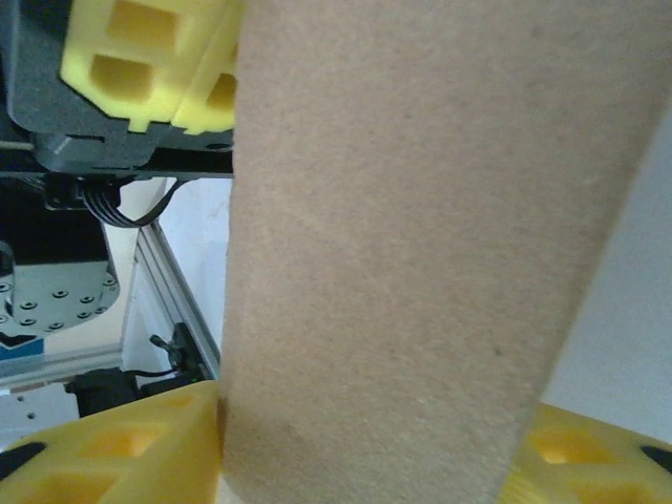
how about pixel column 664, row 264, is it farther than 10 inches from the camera no
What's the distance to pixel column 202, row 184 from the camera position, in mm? The depth is 469 millimetres.
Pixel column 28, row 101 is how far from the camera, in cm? Its depth is about 6.3 centimetres.
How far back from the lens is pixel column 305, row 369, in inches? Its depth is about 2.6 inches.
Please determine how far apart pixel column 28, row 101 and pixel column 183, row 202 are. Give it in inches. Best guess: 18.8 inches.
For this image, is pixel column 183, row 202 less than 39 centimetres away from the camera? no
